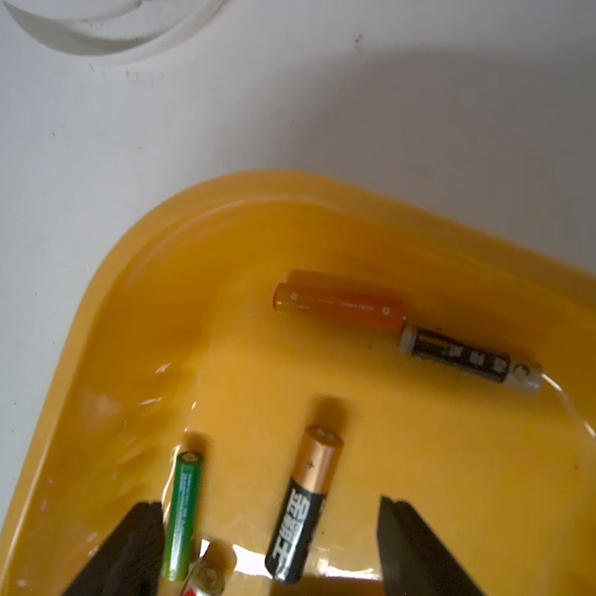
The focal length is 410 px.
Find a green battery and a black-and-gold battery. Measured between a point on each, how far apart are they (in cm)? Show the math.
Green battery: pixel (182, 515), depth ≈ 14.7 cm
Black-and-gold battery: pixel (298, 509), depth ≈ 13.7 cm
Gap across the image ≈ 4.2 cm
Depth gap = 14.7 − 13.7 = 1.0 cm
Straight-line distance = √(gap across the image² + depth gap²) = √(4.2² + 1.0²) = 4.3 cm
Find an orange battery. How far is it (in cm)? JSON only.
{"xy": [339, 307], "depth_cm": 13.5}
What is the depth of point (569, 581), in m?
0.12
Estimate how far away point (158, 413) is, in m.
0.15
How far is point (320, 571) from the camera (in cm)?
14.4
